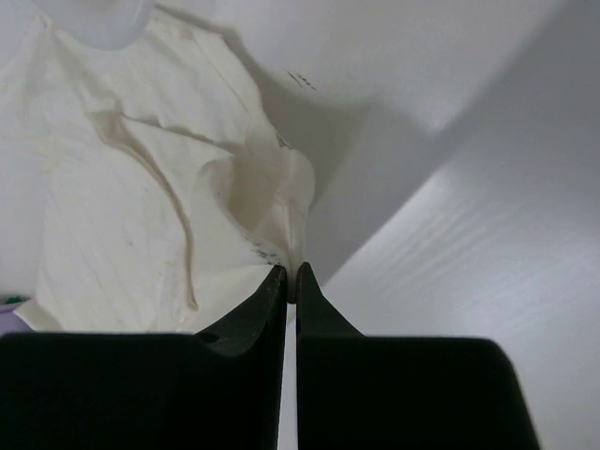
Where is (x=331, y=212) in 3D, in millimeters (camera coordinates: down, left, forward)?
(-7, -15, 246)

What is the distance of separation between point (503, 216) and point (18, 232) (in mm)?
639

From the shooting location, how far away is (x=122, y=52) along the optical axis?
0.278 m

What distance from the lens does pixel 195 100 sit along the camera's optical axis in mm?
258

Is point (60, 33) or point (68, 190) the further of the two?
point (68, 190)

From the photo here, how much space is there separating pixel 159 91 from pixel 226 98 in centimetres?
6.3

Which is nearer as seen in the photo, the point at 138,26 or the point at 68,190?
the point at 138,26

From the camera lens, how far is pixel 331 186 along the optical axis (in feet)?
0.780

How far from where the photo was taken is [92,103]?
314 millimetres

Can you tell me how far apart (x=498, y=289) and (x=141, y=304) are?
349 millimetres

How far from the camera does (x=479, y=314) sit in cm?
22.1

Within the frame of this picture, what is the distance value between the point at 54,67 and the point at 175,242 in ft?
0.634

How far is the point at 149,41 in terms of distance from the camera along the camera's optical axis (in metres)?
0.262

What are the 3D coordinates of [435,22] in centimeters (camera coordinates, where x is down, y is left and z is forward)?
(-9.5, -6.0, 17.3)

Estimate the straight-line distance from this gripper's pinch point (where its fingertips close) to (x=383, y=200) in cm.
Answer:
9.6

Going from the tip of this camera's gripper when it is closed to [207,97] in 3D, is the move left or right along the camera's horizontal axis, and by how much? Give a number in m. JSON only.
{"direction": "left", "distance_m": 0.064}

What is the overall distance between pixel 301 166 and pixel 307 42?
0.236 feet

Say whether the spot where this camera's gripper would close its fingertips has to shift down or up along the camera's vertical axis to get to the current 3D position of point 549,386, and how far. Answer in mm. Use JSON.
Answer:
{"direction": "down", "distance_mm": 79}

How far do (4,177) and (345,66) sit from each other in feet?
1.704

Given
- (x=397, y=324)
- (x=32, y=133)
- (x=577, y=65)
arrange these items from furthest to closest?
(x=32, y=133), (x=397, y=324), (x=577, y=65)

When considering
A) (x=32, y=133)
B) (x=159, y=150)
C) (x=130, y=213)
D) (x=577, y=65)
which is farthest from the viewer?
(x=32, y=133)

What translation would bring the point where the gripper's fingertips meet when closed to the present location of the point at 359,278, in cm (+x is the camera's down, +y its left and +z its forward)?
(2.0, -4.1, 10.7)

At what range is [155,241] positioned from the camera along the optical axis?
1.113 feet

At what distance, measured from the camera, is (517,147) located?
176mm

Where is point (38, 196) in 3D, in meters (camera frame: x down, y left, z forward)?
(-0.033, 0.339, 0.458)

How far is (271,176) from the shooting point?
241mm
